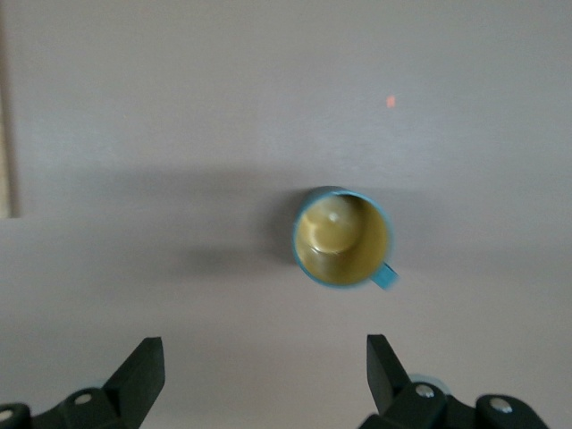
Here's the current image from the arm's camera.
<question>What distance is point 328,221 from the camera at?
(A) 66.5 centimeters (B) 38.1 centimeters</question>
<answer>B</answer>
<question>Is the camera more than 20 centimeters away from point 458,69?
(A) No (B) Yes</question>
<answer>B</answer>
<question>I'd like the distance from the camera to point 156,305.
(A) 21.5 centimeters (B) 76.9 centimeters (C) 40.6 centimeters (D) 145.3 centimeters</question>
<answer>C</answer>
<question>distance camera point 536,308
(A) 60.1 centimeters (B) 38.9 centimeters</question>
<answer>B</answer>
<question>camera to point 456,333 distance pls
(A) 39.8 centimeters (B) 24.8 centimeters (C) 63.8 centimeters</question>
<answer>A</answer>
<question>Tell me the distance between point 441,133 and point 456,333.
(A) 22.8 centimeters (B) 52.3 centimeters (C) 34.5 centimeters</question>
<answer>A</answer>
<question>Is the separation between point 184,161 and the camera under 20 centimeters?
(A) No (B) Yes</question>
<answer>A</answer>
